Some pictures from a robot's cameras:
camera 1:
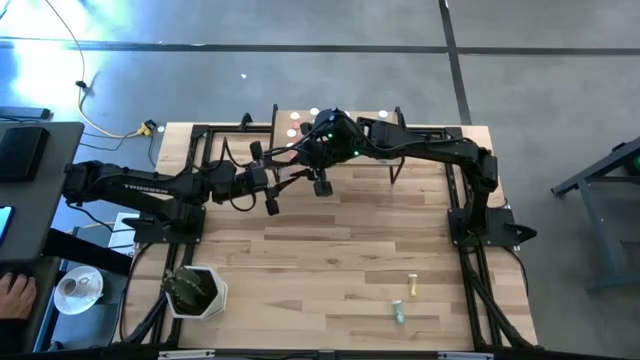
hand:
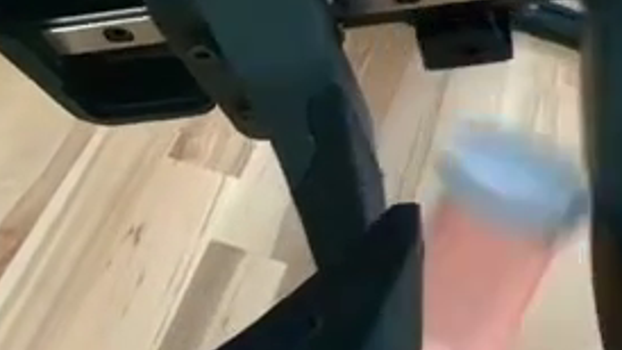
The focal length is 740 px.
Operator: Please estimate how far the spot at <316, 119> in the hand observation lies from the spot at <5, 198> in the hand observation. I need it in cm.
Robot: 32.4 cm.
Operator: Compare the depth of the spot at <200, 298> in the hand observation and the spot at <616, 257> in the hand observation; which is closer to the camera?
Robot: The spot at <616, 257> in the hand observation.
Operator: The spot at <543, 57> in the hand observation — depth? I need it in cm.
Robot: 50.6 cm.
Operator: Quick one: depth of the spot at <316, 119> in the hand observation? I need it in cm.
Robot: 15.2 cm.
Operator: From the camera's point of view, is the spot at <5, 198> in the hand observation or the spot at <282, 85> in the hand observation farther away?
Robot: The spot at <5, 198> in the hand observation.
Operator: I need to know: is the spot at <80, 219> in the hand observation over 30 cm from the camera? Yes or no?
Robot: Yes.
